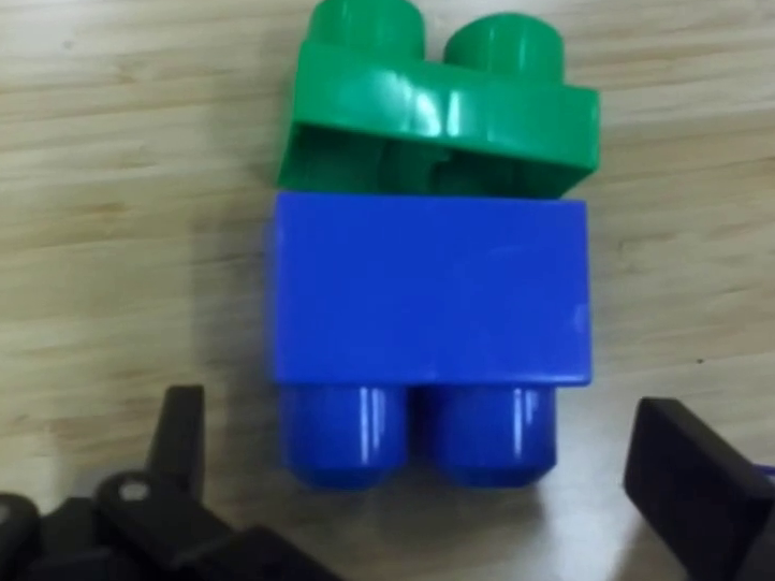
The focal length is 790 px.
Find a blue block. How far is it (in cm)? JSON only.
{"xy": [432, 301], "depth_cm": 15.2}
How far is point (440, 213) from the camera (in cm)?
15.3
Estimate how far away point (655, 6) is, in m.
0.195
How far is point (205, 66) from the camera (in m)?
0.183
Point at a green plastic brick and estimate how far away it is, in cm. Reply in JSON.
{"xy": [465, 126], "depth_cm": 15.4}
